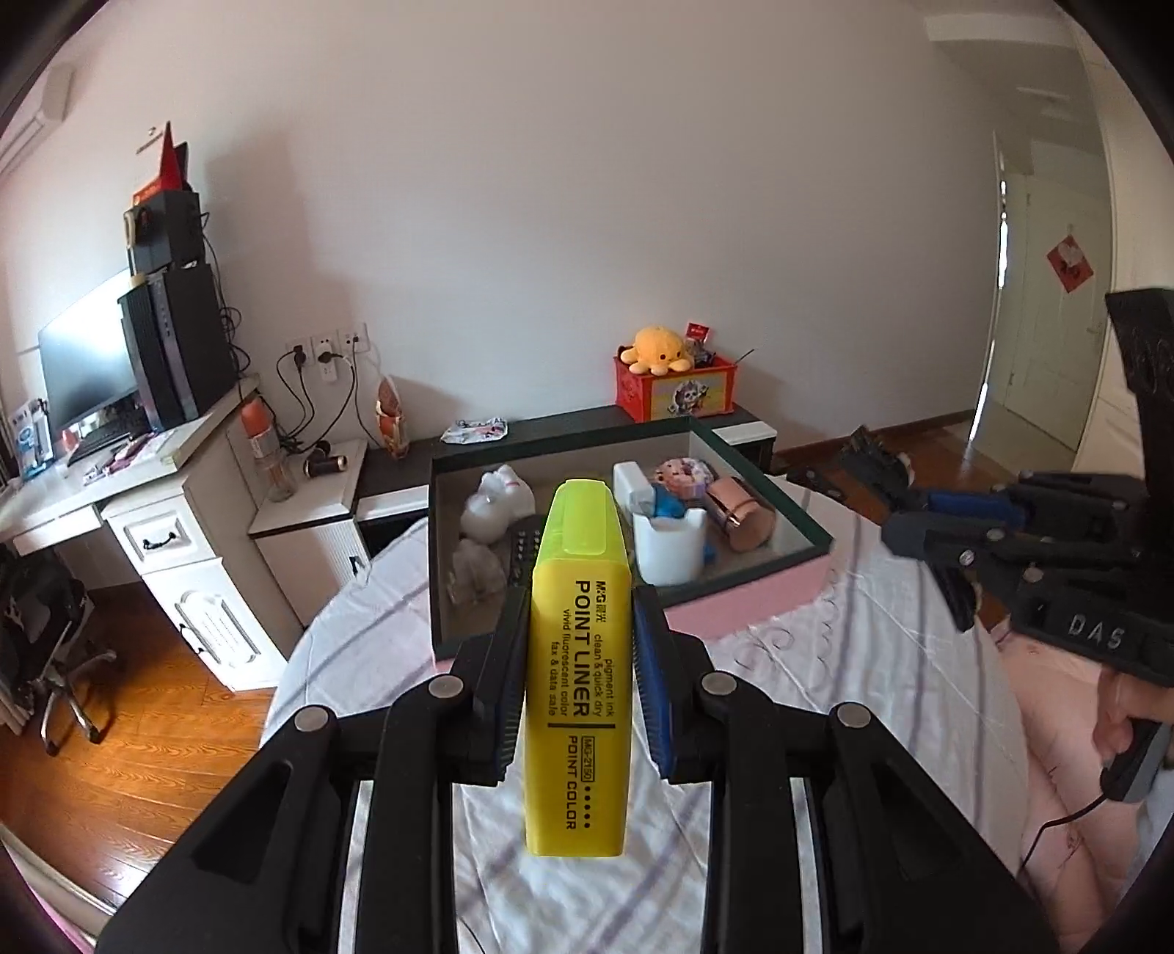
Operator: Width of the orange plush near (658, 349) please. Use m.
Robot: About 0.189 meters
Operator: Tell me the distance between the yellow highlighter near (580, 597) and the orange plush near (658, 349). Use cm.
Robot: About 119.8 centimeters
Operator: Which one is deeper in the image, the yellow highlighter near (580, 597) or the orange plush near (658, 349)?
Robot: The orange plush
